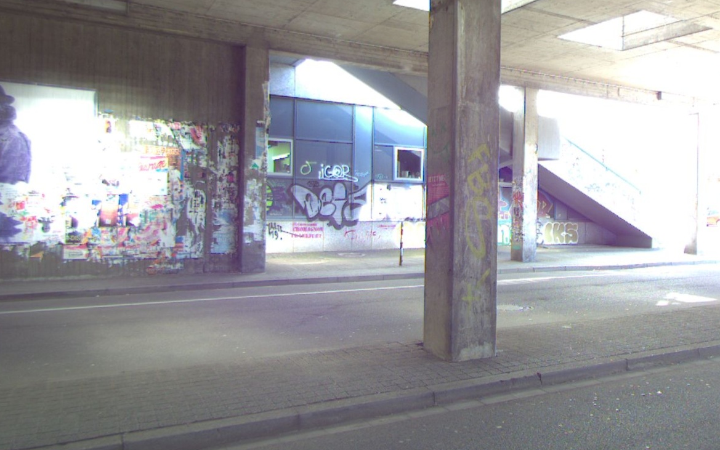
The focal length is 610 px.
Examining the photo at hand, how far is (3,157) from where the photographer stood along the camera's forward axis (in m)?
11.3

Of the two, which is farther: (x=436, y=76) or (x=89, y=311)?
(x=89, y=311)

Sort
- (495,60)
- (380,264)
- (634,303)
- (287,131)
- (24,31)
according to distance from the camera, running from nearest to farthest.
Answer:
(495,60) < (634,303) < (24,31) < (380,264) < (287,131)

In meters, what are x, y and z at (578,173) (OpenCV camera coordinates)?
(6.90, -1.56, 18.41)

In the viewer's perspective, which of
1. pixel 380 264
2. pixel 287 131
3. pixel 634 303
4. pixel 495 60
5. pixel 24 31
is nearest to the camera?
pixel 495 60

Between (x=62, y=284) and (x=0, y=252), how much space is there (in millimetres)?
1519

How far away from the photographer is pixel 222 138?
498 inches

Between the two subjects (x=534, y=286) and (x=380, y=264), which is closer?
(x=534, y=286)

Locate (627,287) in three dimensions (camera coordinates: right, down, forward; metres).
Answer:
(4.68, 1.06, 10.13)

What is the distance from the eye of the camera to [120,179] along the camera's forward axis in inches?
474

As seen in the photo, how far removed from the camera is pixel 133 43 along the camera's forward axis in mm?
12022

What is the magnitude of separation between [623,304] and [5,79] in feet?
35.3

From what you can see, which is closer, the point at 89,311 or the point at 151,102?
the point at 89,311

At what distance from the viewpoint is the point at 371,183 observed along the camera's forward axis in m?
17.8

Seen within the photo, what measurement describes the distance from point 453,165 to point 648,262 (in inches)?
498

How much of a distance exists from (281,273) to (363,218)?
19.8ft

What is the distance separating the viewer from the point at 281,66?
1659 cm

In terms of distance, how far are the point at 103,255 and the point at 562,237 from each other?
14623 mm

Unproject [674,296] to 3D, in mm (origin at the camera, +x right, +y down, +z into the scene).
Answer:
(4907, 1092, 8934)

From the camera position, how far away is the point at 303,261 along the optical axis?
14.1 metres

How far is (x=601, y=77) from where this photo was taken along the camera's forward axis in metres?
16.3

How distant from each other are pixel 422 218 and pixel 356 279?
644cm

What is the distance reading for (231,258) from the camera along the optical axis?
1288 centimetres
